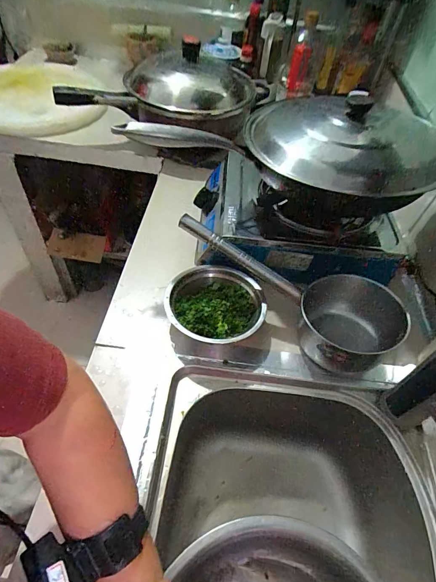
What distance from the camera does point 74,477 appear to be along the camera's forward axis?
26.5 centimetres

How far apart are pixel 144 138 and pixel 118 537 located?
0.53 meters

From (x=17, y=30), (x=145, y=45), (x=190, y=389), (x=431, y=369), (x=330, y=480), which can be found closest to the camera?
(x=431, y=369)

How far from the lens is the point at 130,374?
1.651 feet

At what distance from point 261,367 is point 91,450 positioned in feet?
1.05

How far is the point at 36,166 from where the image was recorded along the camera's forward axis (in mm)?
1097

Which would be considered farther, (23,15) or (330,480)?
(23,15)

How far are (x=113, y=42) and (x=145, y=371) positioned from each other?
123.8 centimetres

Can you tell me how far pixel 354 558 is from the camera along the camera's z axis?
37.2 cm

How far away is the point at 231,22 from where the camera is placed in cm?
121.6

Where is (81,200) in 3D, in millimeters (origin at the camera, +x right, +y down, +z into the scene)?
(-459, -293, 1167)

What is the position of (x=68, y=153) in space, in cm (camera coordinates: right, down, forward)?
(-41.9, -37.5, 99.0)

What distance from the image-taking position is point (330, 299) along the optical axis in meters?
0.61

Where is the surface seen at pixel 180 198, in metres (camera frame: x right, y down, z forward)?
(-0.108, -0.255, 0.999)

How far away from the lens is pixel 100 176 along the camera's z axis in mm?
1079

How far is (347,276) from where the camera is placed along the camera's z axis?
1.892ft

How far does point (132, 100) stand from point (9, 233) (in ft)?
2.62

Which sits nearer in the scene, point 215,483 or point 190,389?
point 190,389

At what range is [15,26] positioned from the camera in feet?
4.29

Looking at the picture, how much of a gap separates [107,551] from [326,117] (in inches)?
25.34

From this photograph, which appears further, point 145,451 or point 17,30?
point 17,30

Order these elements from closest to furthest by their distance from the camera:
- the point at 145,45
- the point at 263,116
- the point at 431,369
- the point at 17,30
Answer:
the point at 431,369 → the point at 263,116 → the point at 145,45 → the point at 17,30

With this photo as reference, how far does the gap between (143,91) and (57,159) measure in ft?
1.05
